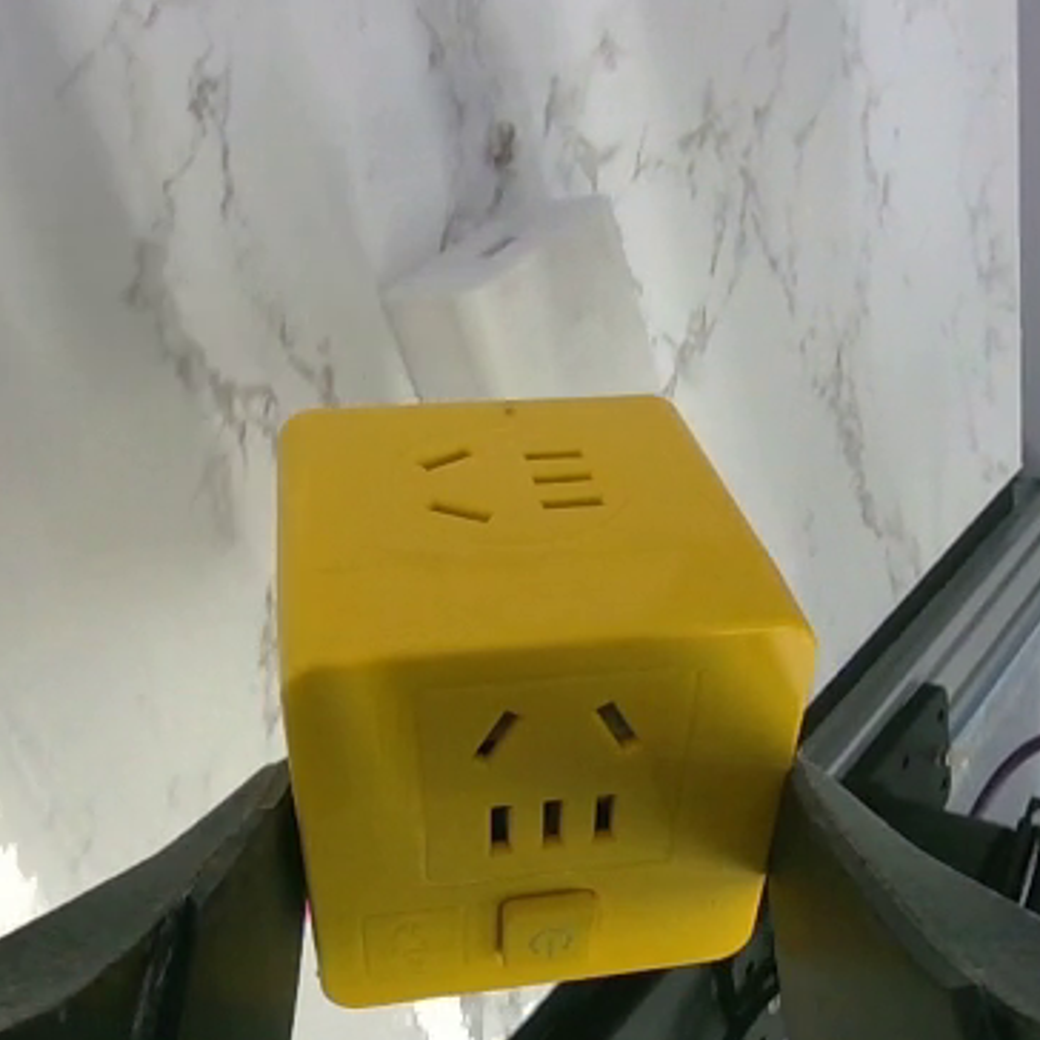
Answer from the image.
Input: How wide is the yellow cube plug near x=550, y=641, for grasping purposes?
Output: Roughly 5.6 cm
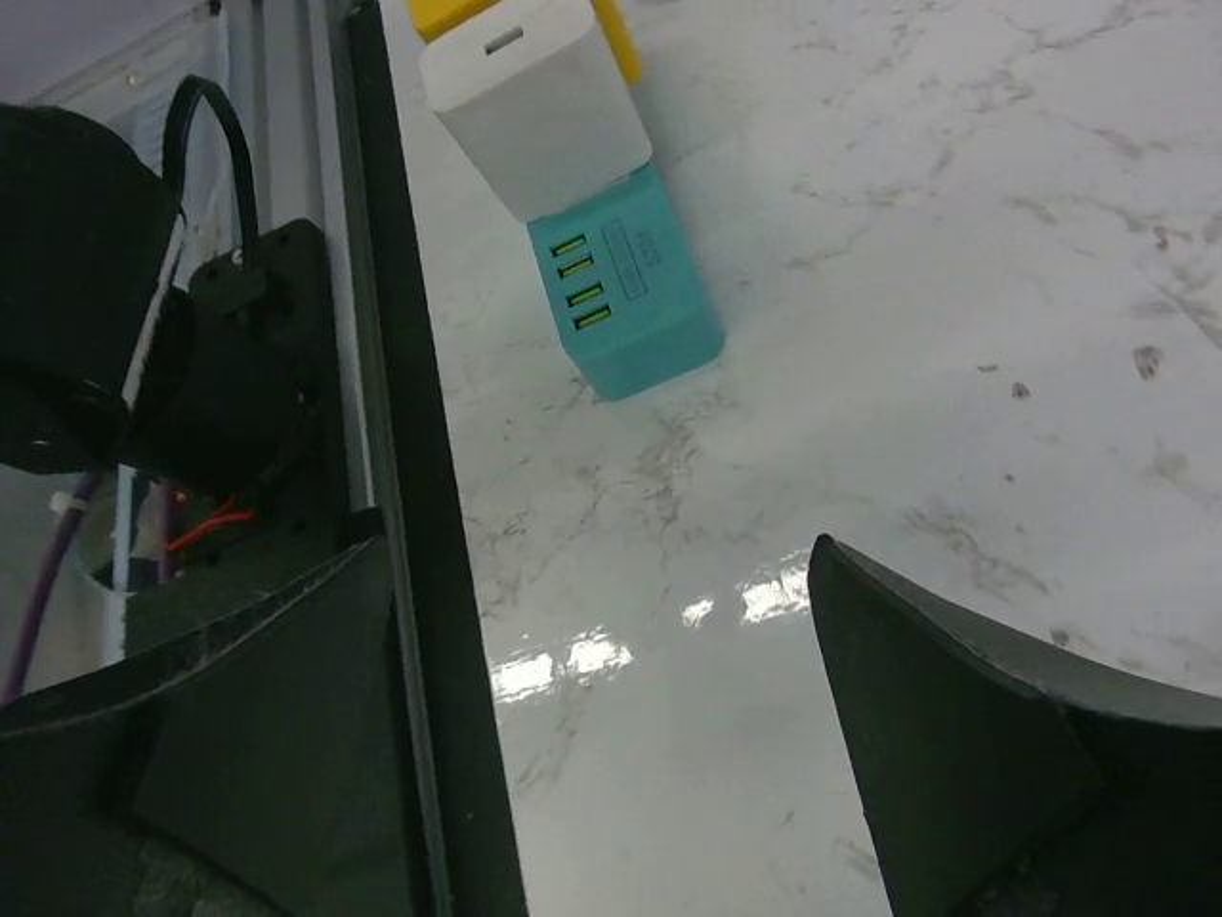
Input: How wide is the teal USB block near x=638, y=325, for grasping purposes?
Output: Roughly 4.8 cm
